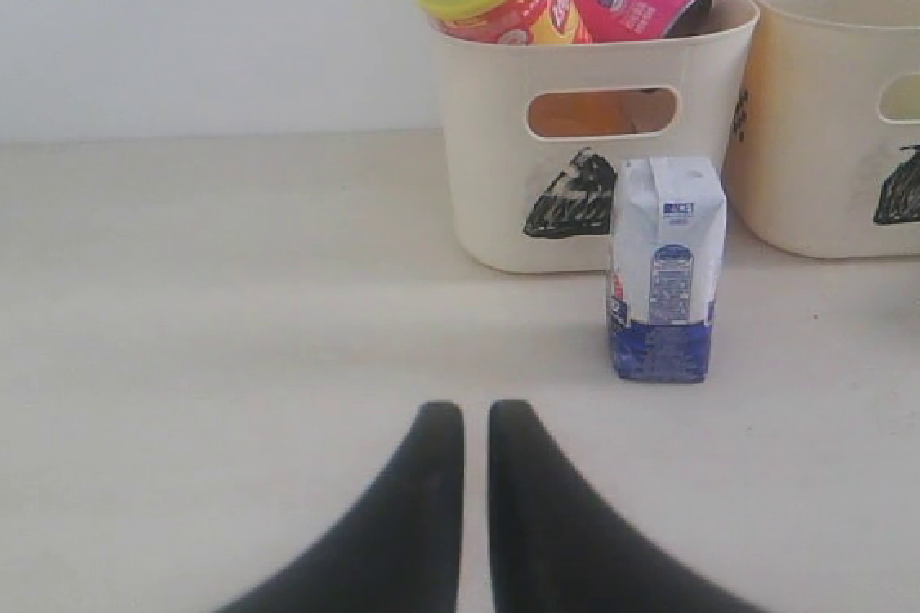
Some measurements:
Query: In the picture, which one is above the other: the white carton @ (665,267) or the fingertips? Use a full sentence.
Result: In the picture, the white carton @ (665,267) is above the fingertips.
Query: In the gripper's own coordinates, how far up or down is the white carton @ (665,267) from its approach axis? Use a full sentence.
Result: The up/down offset of the white carton @ (665,267) from the tool axis, in the tool frame, is 52mm down.
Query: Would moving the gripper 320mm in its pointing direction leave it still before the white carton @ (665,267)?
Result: Nope
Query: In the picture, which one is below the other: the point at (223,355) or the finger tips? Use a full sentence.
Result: In the picture, the finger tips are below the point at (223,355).
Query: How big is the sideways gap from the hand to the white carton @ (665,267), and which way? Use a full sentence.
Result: The arm's lateral step to align the jaws with the white carton @ (665,267) is 82mm to the right.
